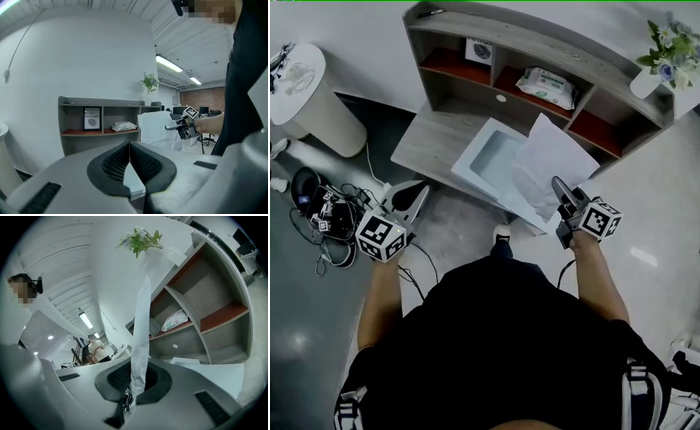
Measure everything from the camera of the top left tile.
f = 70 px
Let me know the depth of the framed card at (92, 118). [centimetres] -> 53.7 cm.
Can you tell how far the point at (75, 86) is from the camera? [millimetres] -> 478 mm.
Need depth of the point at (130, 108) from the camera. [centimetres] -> 72.0 cm.
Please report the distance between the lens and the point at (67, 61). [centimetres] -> 42.5 cm.
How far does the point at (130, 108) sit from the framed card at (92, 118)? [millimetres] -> 368 mm.
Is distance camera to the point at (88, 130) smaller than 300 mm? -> No.
